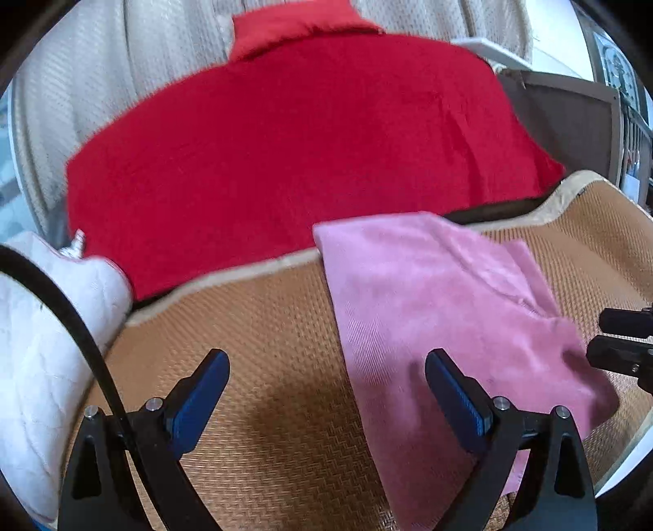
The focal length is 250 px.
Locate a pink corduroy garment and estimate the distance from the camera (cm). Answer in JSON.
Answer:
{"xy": [440, 302], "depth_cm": 16.4}

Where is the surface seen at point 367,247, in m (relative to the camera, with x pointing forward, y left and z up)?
(0.248, -0.042, 0.033)

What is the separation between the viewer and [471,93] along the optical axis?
428mm

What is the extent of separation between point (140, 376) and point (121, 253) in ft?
1.064

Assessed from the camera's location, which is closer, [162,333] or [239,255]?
[162,333]

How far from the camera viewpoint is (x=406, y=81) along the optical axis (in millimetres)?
421

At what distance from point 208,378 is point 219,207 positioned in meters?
0.423

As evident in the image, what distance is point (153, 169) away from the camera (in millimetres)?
427

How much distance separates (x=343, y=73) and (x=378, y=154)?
0.741ft

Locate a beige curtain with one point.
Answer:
[122, 73]

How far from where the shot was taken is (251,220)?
0.443 meters

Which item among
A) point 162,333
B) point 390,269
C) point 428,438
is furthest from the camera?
point 162,333

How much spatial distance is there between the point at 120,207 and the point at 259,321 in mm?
477

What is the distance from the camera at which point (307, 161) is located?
440 millimetres

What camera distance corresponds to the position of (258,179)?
17.32 inches

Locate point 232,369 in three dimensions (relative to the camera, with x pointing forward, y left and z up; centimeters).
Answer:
(25.8, 10.6, -10.1)

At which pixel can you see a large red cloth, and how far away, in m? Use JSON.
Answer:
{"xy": [301, 147], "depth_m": 0.438}

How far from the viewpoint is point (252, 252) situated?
444 mm

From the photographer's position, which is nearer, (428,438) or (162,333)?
(428,438)

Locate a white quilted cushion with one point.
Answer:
(37, 335)

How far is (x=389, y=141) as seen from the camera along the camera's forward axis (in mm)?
435

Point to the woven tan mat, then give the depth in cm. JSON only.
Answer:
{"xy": [253, 335], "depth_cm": 29.6}

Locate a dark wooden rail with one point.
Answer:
(571, 119)
